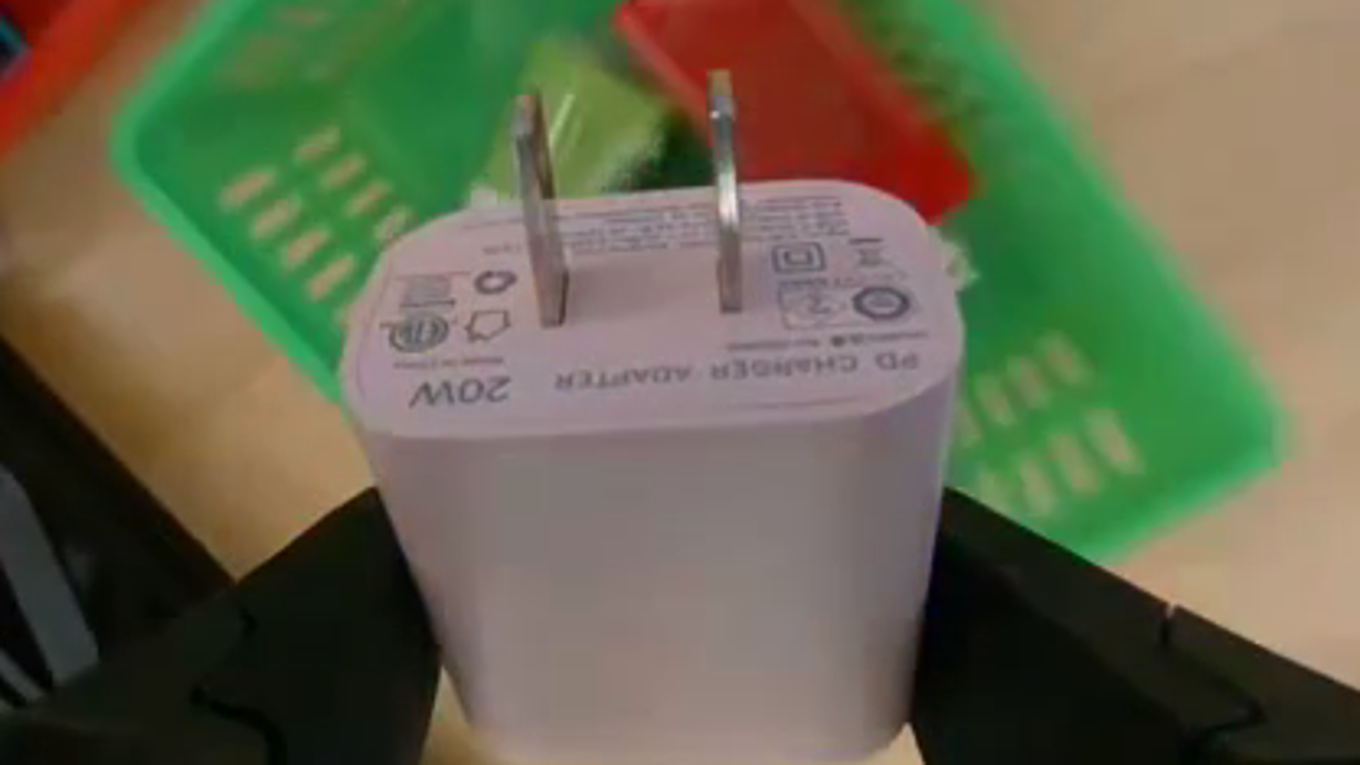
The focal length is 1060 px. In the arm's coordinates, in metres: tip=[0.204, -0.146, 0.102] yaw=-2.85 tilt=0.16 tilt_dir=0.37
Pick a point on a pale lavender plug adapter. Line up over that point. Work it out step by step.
Pale lavender plug adapter: pixel (648, 465)
Where the gripper would land: (656, 512)
Offset right in the image ≈ 0.002 m
Offset up in the image ≈ 0.023 m
Image right, in the arm's axes = (cos(yaw), sin(yaw)) = (cos(-2.85), sin(-2.85)) = (-0.958, -0.287)
Image up, in the arm's axes = (-sin(yaw), cos(yaw)) = (0.287, -0.958)
Move = offset right × image right + offset up × image up = 0.002 × (-0.958, -0.287) + 0.023 × (0.287, -0.958) = (0.005, -0.023) m
New position = tip + move = (0.204, -0.146) + (0.005, -0.023) = (0.209, -0.169) m
Distance to move = √(0.005² + (-0.023)²) = 0.024 m
Lined up already (within 0.02 m)? 0.024 ≥ 0.02, so no
